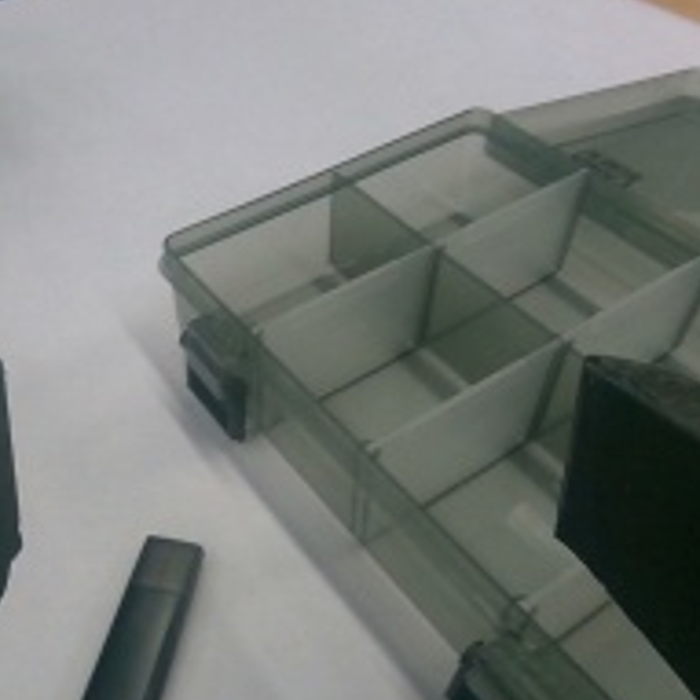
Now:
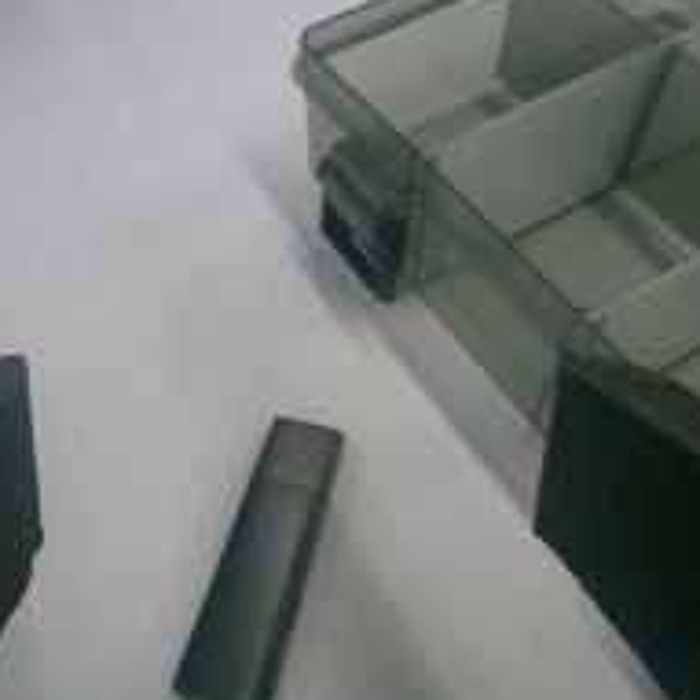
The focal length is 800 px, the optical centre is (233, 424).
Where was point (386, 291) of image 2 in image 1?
[238, 433]
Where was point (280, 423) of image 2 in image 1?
[152, 540]
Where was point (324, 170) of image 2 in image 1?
[184, 341]
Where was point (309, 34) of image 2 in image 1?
[170, 240]
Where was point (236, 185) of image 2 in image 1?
[122, 350]
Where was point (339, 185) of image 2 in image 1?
[194, 352]
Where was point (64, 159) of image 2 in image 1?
out of view
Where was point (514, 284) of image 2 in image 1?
[318, 425]
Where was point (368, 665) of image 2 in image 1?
out of view
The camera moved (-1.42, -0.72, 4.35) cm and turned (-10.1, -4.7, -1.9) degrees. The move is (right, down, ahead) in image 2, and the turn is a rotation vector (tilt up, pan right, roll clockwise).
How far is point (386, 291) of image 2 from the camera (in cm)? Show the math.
In image 1: (238, 433)
Lens distortion: small
Without the rotation = (238, 433) rotated by (10.1, 4.7, 1.9) degrees = (307, 292)
Disparity in x = 307 - 386 = -79 px
Pixels from centre = 307 - 233 = 74 px
Depth = (focal length × move right - pixels from centre × move ahead) / disparity = (800 × (-1.42) - 74 × 4.35) / (-79) = (-1136 - 321.9) / (-79) = -1457.9 / (-79) = 18.5 cm
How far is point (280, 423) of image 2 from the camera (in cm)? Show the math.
In image 1: (152, 540)
Lens distortion: small
Without the rotation = (152, 540) rotated by (10.1, 4.7, 1.9) degrees = (217, 396)
Disparity in x = 217 - 280 = -63 px
Pixels from centre = 217 - 233 = -16 px
Depth = (focal length × move right - pixels from centre × move ahead) / disparity = (800 × (-1.42) - (-16) × 4.35) / (-63) = (-1136 - (-69.6)) / (-63) = -1066.4 / (-63) = 16.9 cm
